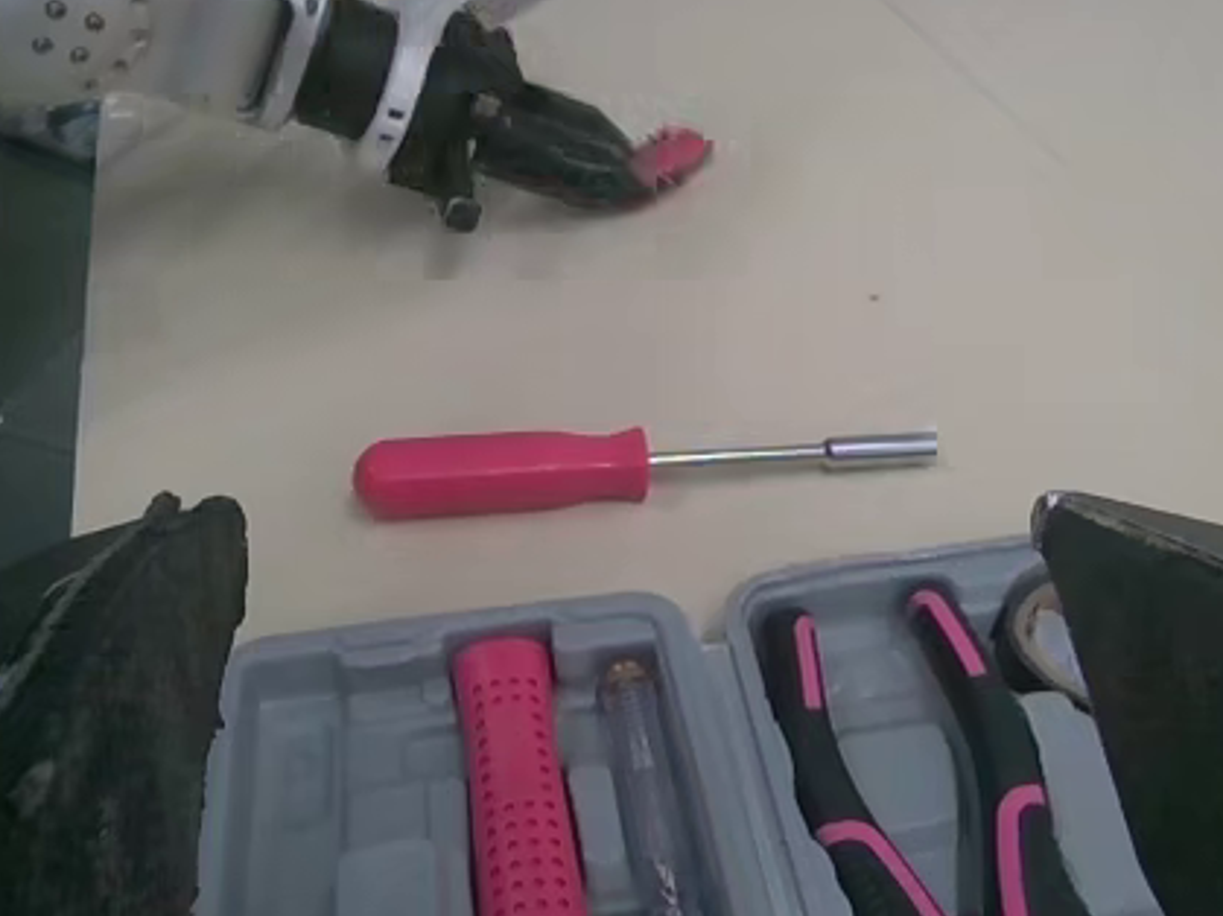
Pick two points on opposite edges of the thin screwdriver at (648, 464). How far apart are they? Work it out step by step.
Real size ~ 17.0 cm
Edges: (354, 480), (934, 450)
Apparent size = sqrt((934 - 354)**2 + (480 - 450)**2) = 581 px
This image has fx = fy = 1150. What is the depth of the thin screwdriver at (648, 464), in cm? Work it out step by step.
Depth = focal length * real size / apparent size = 1150 * 17.0 / 581 = 33.6 cm
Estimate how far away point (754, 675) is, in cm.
27.3
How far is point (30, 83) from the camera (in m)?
0.350
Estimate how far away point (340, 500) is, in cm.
34.0
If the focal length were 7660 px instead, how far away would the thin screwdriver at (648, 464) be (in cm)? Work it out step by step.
Depth = focal length * real size / apparent size = 7660 * 17.0 / 581 = 224.1 cm
